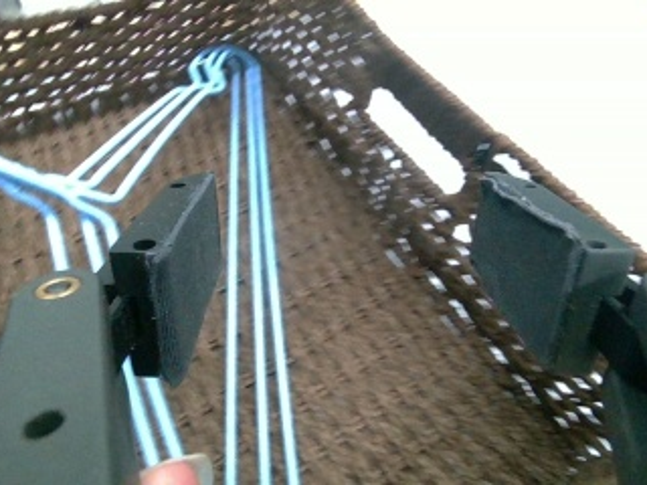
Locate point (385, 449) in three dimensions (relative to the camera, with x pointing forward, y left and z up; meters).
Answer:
(0.218, -0.031, -0.103)

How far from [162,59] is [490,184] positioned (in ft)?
0.98

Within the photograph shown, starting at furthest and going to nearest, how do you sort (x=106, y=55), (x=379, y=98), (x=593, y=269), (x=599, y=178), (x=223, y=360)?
(x=599, y=178), (x=106, y=55), (x=379, y=98), (x=223, y=360), (x=593, y=269)

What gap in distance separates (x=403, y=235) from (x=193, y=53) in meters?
0.22

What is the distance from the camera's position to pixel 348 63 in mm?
262

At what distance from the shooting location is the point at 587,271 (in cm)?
7.7

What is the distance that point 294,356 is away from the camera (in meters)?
0.24

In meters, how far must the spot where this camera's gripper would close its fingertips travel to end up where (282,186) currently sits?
0.20

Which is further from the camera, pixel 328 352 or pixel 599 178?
pixel 599 178

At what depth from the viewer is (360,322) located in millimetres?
255

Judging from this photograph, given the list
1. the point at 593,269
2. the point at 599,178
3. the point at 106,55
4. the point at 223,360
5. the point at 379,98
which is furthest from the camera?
the point at 599,178

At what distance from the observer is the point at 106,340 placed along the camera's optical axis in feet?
0.21

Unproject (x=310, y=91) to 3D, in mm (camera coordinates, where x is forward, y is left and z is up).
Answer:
(304, 9, 104)

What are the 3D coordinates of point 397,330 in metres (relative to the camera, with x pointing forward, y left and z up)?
(0.255, -0.043, -0.051)

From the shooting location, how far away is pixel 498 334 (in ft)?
0.78

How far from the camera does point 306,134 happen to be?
0.33 meters

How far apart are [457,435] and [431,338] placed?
0.174 feet

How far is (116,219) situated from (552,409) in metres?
0.27

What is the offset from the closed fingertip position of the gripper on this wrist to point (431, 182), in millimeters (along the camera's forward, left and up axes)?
(136, -56, 28)

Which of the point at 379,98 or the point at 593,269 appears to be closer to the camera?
the point at 593,269

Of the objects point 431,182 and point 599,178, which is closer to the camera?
point 431,182

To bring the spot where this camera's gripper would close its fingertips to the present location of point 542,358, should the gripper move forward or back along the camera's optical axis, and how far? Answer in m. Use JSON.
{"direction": "back", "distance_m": 0.020}

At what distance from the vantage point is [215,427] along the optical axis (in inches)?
8.35

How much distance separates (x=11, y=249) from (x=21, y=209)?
0.03 metres

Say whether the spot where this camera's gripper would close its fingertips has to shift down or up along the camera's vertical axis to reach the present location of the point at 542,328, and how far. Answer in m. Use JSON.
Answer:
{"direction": "down", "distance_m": 0.022}

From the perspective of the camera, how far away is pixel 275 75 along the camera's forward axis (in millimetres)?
340

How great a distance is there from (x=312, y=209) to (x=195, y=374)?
0.423 ft
